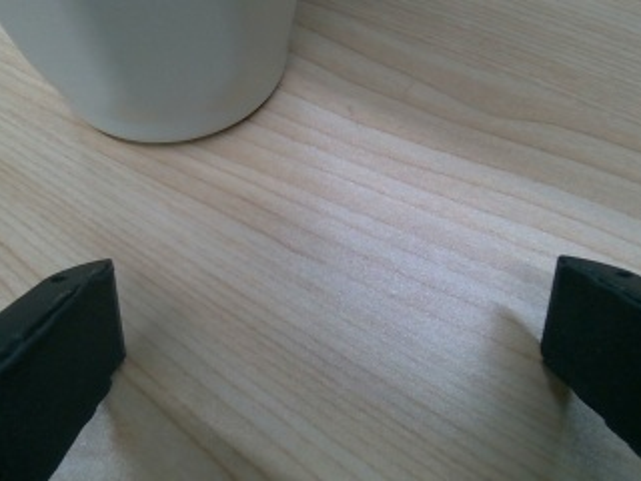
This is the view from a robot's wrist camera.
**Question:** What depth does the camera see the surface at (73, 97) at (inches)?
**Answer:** Approx. 4.1 inches.

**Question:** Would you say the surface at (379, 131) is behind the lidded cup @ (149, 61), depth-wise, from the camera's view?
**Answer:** Yes.

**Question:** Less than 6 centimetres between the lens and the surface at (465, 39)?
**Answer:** No.

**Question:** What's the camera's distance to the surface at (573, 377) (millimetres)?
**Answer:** Approx. 79 millimetres.

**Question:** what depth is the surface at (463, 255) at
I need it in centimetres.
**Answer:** Approx. 10.9 centimetres.

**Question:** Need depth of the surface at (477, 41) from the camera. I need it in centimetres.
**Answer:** Approx. 14.5 centimetres.

